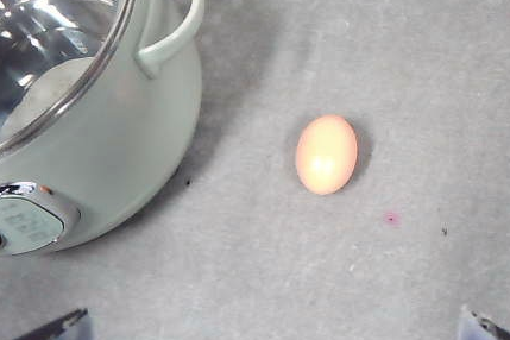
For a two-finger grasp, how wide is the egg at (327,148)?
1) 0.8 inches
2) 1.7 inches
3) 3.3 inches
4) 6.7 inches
2
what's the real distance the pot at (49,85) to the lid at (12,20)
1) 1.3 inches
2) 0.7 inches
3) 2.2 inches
3
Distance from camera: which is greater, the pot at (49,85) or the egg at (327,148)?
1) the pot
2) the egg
1
